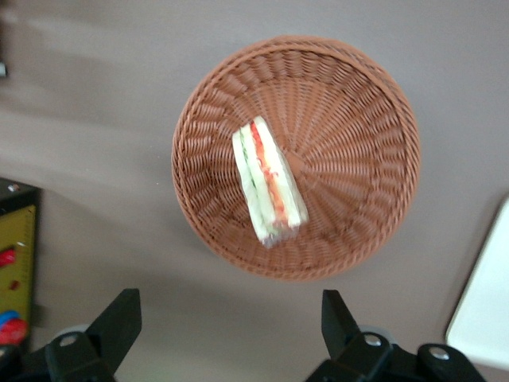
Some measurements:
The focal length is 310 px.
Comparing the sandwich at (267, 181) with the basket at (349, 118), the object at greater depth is the basket.
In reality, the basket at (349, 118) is 28.9 centimetres wide.
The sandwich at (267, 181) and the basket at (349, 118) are 14.3 centimetres apart.
